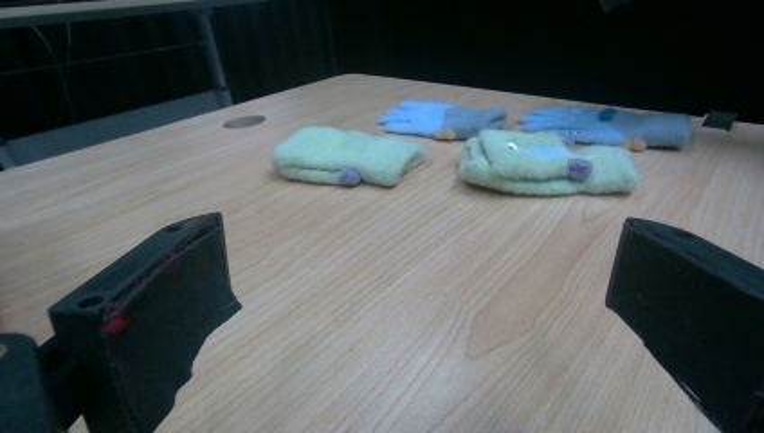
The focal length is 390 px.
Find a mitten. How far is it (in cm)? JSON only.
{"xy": [327, 156], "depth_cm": 30.6}
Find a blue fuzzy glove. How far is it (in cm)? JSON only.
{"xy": [442, 121], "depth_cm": 38.3}
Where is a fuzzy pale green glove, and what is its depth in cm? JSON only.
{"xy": [516, 163], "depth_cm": 25.6}
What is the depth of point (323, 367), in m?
0.159
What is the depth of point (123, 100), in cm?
149.2
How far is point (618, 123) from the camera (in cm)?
33.9
